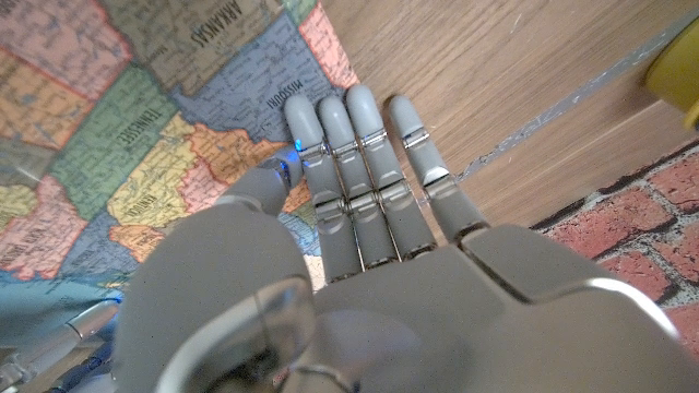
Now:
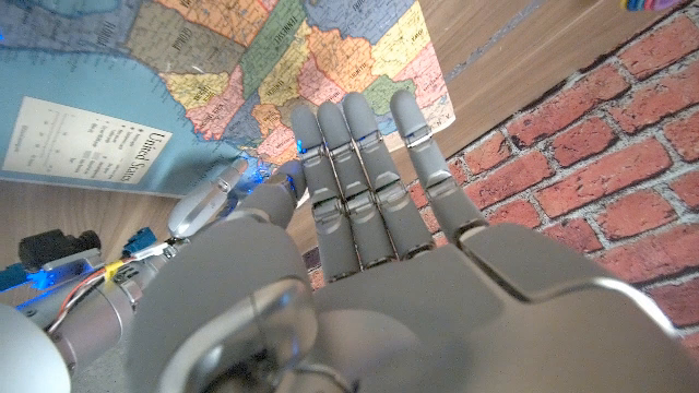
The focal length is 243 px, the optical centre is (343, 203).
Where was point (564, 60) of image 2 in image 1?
[583, 179]
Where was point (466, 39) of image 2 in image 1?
[464, 145]
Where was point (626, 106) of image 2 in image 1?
[677, 243]
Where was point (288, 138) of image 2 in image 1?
hidden
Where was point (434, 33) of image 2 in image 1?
hidden
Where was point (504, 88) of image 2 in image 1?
[512, 205]
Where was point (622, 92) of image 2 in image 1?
[665, 224]
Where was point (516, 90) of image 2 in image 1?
[526, 207]
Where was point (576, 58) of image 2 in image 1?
[596, 177]
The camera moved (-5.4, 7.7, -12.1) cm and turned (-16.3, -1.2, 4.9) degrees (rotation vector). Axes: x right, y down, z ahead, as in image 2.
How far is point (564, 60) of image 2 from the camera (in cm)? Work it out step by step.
Match in image 1: (583, 179)
Lens distortion: small, but non-square pixels can throw off triangulation
Estimated depth: about 41.7 cm
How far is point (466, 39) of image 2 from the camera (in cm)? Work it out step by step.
Match in image 1: (464, 145)
Lens distortion: small, but non-square pixels can throw off triangulation
Estimated depth: about 29.8 cm
